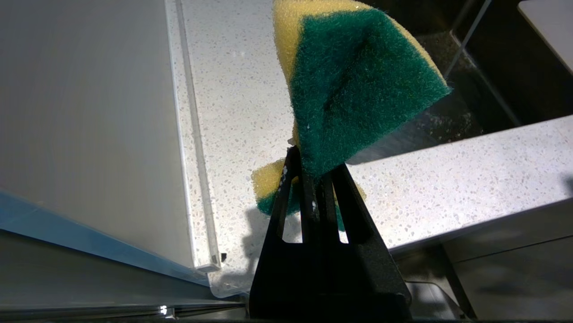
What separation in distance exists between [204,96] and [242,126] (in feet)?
0.22

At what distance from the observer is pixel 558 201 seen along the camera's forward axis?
0.33m

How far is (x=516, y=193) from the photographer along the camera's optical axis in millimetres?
329

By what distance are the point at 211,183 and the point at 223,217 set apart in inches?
1.66

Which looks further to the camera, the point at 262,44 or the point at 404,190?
the point at 262,44

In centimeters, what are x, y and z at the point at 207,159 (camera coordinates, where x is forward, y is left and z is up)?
(33.6, 9.3, 0.6)

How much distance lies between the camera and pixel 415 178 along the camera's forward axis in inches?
13.09

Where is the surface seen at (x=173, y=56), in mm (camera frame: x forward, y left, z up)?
(369, 146, 139)

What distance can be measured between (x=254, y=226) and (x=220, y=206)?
4.3cm

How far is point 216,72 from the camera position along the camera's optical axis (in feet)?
1.29

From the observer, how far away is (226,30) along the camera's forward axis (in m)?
0.43

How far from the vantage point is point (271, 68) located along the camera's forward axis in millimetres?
406

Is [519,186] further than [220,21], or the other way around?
[220,21]

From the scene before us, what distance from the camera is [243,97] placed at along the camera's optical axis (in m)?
0.38

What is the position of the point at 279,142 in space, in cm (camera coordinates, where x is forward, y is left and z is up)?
(35.4, 1.0, 2.8)

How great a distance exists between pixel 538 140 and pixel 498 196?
10.8 centimetres

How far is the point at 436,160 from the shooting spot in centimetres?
34.3

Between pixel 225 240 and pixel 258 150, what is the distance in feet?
0.36

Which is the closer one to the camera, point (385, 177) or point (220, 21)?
point (385, 177)

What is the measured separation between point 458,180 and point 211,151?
0.29 metres

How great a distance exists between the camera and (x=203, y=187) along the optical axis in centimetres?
31.7
